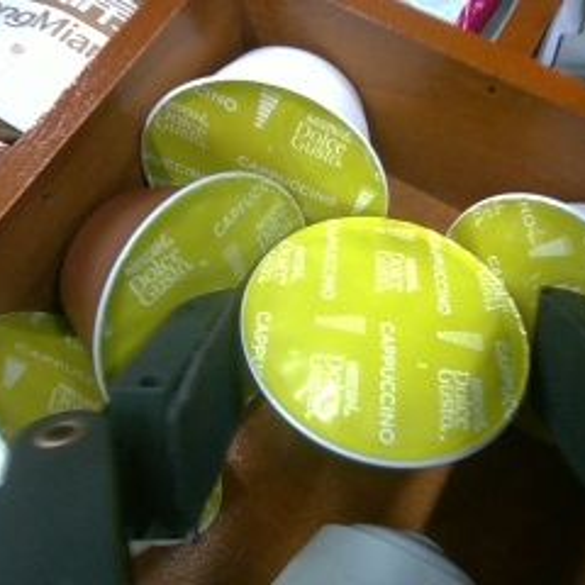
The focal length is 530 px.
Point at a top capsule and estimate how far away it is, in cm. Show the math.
Location: (381, 330)
Edges: (242, 342), (527, 342)
Size in the image = 527 − 242 = 285 px
True size ≈ 4.8 cm
Depth = focal length × true size ÷ size in the image = 530 × 4.8 ÷ 285 = 8.9 cm
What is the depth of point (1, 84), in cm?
10.7
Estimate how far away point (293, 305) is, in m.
0.087
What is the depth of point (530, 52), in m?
0.103
